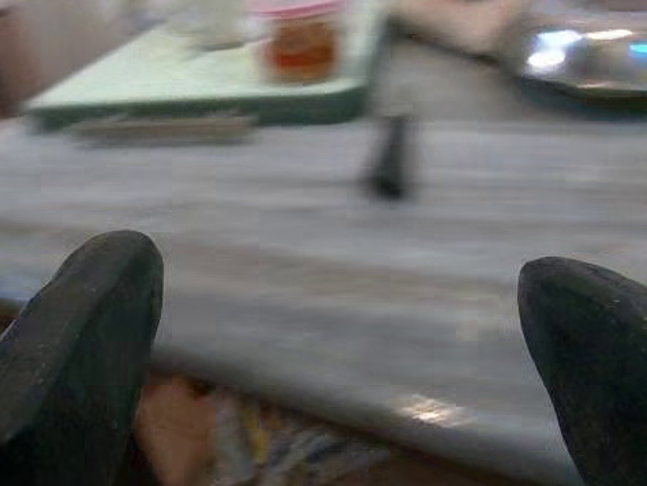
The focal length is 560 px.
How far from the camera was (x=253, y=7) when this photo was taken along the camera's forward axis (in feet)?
1.27

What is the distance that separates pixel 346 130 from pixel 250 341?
7.82 inches

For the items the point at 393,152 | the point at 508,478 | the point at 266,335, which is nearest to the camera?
the point at 508,478

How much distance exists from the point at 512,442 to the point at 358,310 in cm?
7.8

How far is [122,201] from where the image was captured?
1.070 ft

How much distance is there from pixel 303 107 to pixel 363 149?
6.6 cm

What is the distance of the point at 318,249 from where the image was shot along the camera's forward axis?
0.26m

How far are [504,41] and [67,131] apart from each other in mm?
339

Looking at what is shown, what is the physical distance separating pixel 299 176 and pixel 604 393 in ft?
0.86

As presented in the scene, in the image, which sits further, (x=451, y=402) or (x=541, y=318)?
(x=451, y=402)

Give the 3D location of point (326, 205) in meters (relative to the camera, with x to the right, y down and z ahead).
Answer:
(0.002, -0.020, 0.295)

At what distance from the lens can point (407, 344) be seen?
209 mm

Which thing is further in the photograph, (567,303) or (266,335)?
(266,335)

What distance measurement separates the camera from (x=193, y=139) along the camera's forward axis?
0.39 meters

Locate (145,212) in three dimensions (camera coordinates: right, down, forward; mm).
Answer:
(-102, -18, 312)

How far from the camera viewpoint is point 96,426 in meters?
0.07

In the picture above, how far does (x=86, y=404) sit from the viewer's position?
0.07 meters

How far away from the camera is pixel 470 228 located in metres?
0.26

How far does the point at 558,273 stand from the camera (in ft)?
0.30

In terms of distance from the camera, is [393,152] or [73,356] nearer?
[73,356]

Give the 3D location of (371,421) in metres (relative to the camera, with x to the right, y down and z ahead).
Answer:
(0.016, 0.060, 0.188)

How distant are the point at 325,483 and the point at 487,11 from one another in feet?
2.48

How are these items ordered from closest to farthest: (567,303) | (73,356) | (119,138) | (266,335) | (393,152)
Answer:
1. (73,356)
2. (567,303)
3. (266,335)
4. (393,152)
5. (119,138)
